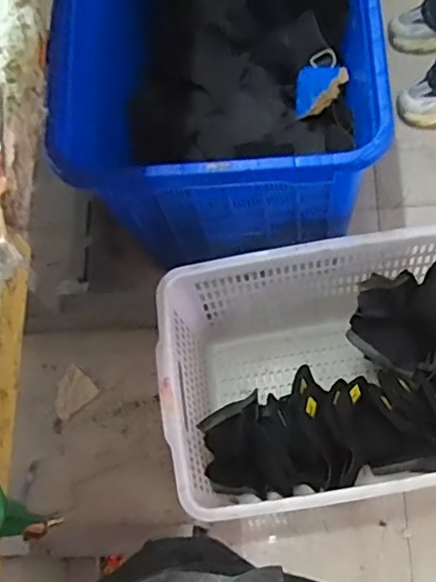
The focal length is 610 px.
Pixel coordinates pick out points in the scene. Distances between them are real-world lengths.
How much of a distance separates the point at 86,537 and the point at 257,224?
658 mm

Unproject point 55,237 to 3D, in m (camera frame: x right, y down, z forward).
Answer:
(-0.345, -0.104, 1.418)

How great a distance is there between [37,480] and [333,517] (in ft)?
1.852

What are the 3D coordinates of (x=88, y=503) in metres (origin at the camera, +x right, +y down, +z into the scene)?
(-0.246, 0.406, 1.147)

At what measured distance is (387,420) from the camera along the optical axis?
969 mm

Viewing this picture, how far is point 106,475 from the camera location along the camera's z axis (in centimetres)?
116.2

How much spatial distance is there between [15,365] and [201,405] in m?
0.669

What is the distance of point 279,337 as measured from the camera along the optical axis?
3.920ft

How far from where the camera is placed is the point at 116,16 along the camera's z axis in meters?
1.299

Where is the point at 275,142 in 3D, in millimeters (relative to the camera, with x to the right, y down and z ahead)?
(116, -278, 1243)

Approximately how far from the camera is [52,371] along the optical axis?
49.83 inches

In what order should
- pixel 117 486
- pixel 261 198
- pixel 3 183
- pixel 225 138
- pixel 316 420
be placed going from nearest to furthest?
pixel 3 183, pixel 316 420, pixel 261 198, pixel 117 486, pixel 225 138

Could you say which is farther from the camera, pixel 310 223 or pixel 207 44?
pixel 207 44

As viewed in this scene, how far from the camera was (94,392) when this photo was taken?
122.7cm

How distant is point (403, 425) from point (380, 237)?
1.047ft

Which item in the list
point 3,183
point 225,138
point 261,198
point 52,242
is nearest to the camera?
point 3,183

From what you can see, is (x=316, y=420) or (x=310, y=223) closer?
(x=316, y=420)

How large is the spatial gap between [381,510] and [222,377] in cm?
39.2

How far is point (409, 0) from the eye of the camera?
170.4 centimetres

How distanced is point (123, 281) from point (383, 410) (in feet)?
2.125

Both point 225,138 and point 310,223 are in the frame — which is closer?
point 310,223

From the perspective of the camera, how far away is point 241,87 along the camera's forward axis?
1.321m

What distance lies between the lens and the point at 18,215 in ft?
1.693
